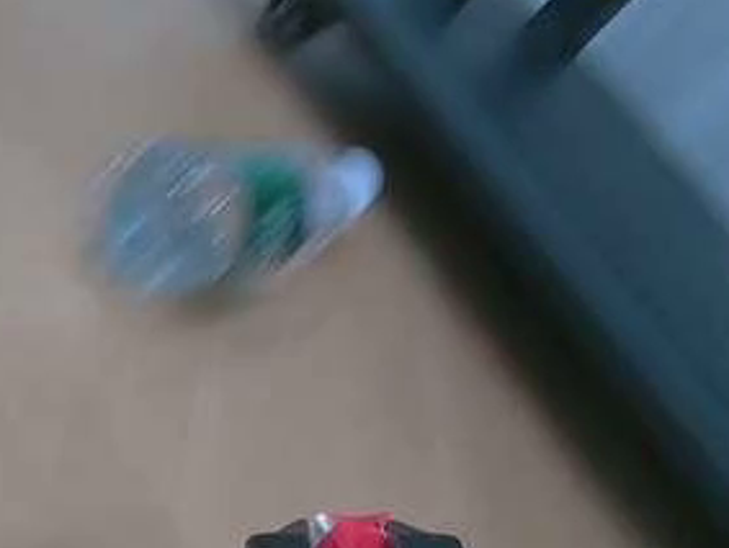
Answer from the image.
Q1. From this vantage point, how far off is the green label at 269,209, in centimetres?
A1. 41 centimetres.

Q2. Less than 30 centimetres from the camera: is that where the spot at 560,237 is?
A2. No.

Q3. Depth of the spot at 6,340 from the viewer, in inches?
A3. 13 inches.

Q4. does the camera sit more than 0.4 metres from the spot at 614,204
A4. Yes.

